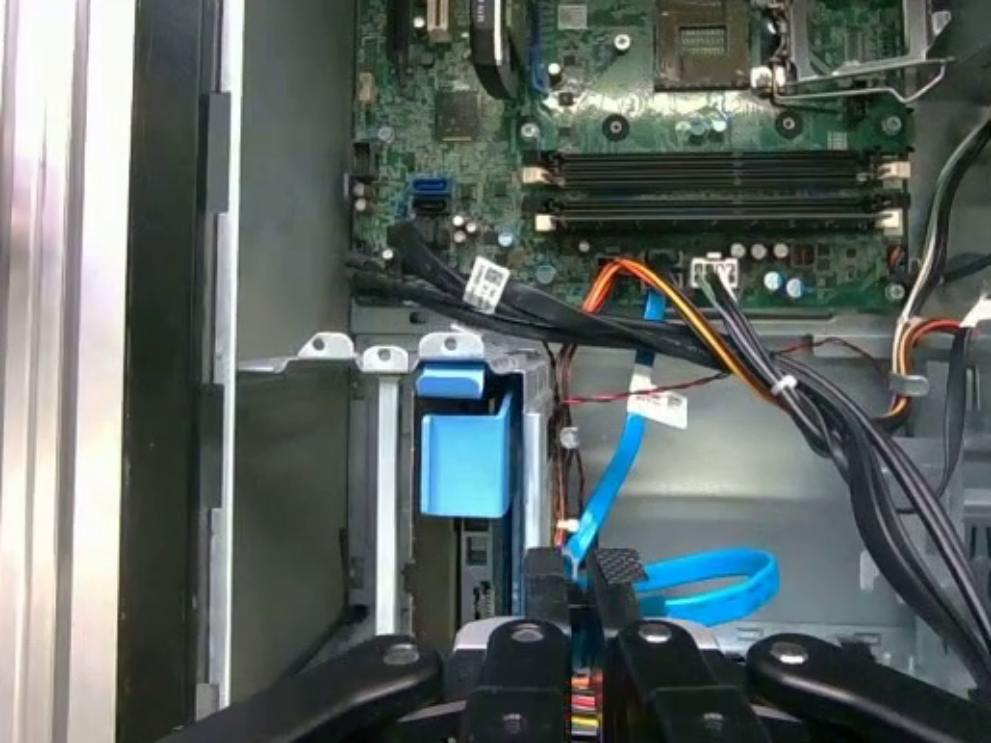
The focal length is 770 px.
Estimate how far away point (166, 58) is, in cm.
19.5
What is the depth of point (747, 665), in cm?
11.0
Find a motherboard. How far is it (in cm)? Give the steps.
Pixel: (641, 41)
Edges: (359, 48), (913, 67)
Span in pixels = √((913 - 359)² + (67 - 48)²) = 554 px
Actual span ≈ 23.8 cm
Depth = focal length · actual span / span in pixels = 770 · 23.8 / 554 = 33.1 cm
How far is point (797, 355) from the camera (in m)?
0.331
